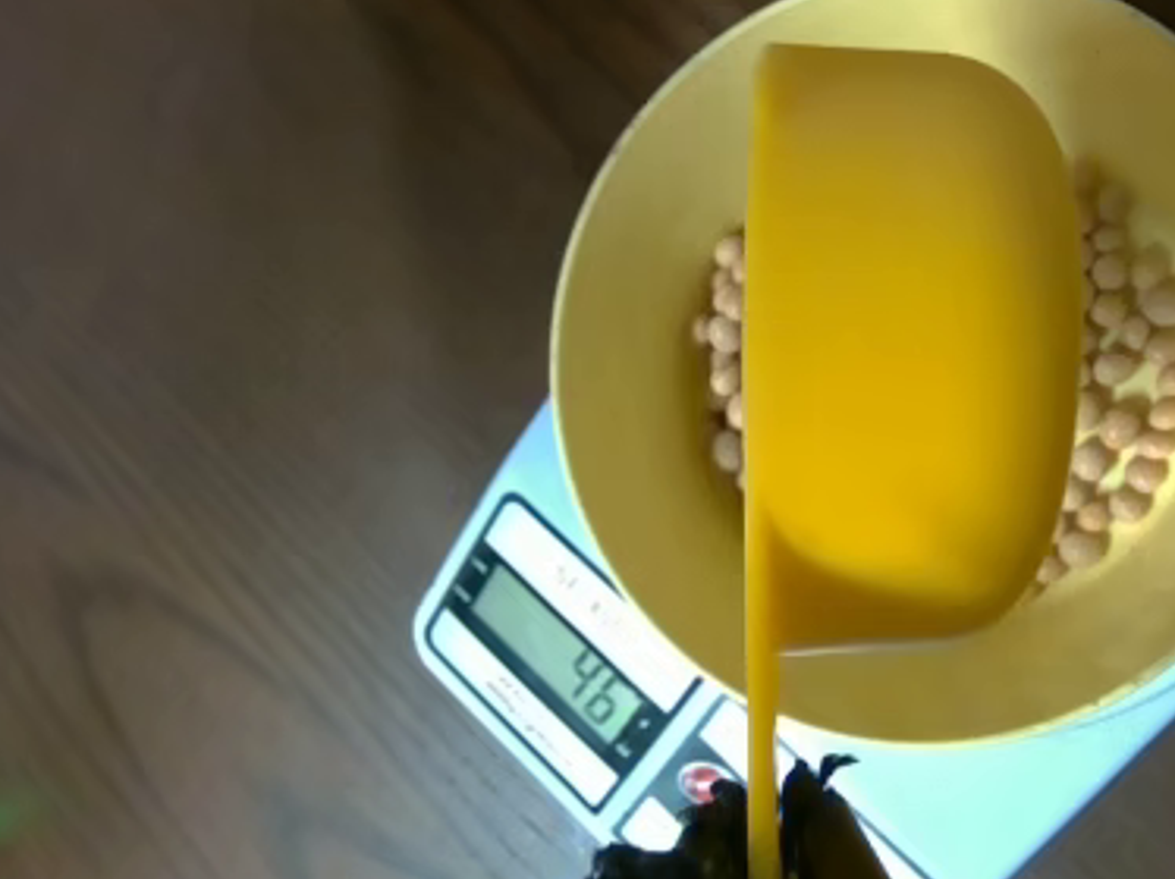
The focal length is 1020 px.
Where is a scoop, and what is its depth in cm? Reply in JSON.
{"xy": [912, 359], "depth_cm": 8.7}
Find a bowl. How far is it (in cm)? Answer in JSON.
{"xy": [1148, 114], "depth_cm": 14.9}
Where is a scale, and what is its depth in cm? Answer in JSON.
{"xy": [598, 704], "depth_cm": 25.6}
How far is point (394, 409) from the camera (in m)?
0.288
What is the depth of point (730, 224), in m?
0.191
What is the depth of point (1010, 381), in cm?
8.8
